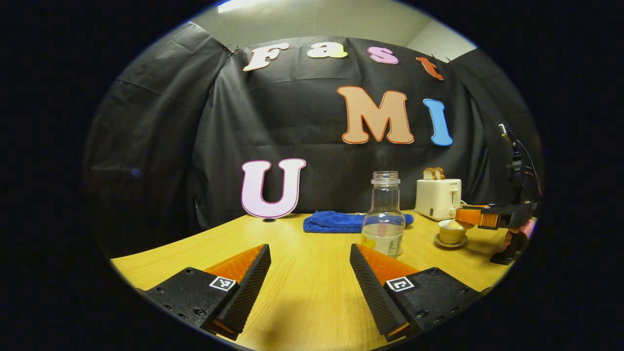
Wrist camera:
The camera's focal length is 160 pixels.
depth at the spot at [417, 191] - 57.3 cm
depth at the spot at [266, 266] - 11.6 cm
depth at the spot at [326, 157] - 65.3 cm
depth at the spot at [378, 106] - 59.0 cm
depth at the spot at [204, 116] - 63.0 cm
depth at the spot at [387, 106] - 58.4 cm
